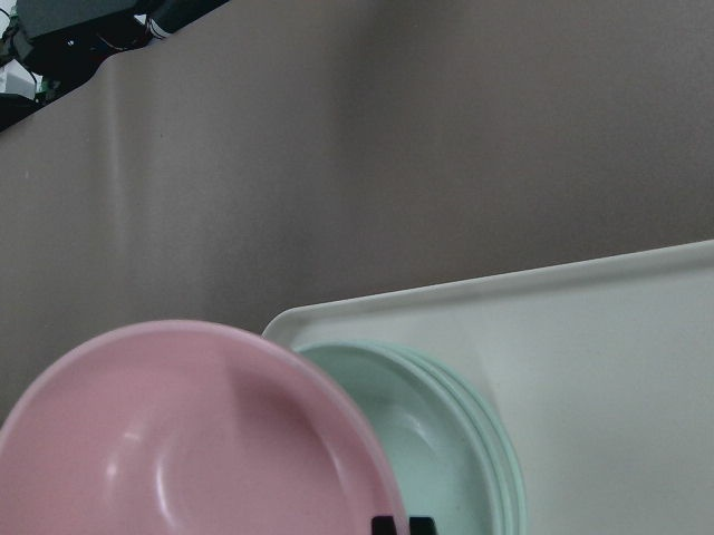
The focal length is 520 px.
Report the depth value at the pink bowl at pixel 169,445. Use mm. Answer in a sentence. Along the camera's viewing axis, the pink bowl at pixel 169,445 is 209 mm out.
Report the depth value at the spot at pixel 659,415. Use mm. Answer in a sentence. Measured from the camera, the spot at pixel 659,415 is 233 mm away.
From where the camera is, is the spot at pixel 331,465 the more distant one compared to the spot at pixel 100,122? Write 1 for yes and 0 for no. 0
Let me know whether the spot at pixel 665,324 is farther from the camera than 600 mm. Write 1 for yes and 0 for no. 0
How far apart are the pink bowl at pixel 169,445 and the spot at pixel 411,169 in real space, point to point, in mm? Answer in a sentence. The actual distance between the pink bowl at pixel 169,445 and the spot at pixel 411,169 is close to 206 mm.
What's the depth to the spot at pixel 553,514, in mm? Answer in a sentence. The spot at pixel 553,514 appears at a camera distance of 247 mm.
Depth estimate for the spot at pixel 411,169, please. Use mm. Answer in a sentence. The estimated depth of the spot at pixel 411,169 from the camera is 323 mm.
